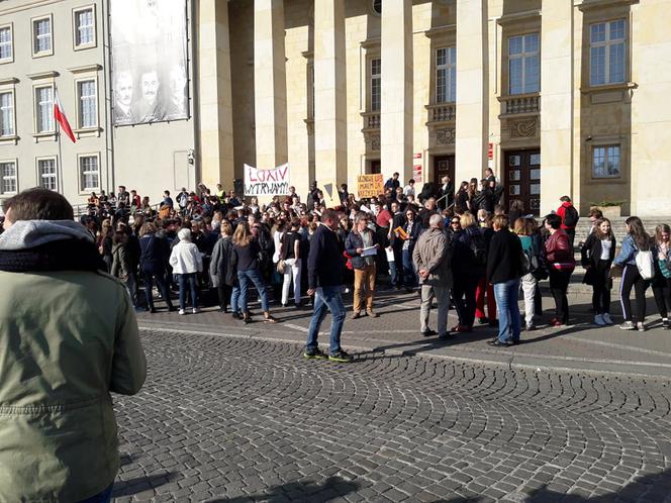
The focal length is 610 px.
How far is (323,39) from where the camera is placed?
25047mm

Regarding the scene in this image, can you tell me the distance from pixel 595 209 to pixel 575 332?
8.96ft

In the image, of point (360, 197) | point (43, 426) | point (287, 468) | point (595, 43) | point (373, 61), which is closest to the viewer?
point (43, 426)

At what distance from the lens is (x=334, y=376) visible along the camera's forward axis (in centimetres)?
731

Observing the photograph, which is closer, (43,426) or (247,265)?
(43,426)

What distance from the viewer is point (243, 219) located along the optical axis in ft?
44.9

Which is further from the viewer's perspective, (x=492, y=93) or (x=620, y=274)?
(x=492, y=93)

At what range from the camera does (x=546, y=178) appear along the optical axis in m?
21.5

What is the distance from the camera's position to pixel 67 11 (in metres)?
32.8

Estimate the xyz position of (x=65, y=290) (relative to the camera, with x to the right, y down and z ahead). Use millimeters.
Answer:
(-968, 139, 2172)

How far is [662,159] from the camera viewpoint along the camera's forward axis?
19891 mm

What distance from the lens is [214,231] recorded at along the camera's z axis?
559 inches

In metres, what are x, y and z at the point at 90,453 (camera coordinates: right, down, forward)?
(-0.90, 0.74, 2.23)

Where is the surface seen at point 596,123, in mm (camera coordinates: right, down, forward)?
(10086, -4936, 23422)

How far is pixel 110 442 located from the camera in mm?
2342

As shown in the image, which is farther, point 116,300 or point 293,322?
point 293,322

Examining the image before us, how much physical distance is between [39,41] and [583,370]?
35.9 meters

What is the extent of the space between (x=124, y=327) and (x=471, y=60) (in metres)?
21.8

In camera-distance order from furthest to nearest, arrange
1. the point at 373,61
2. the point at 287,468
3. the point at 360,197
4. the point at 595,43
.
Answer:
the point at 373,61, the point at 595,43, the point at 360,197, the point at 287,468

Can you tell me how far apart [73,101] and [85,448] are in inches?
1364

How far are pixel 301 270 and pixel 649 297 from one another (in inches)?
283

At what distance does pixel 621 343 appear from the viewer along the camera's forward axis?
8.85 meters

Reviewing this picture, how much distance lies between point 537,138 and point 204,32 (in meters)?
15.5
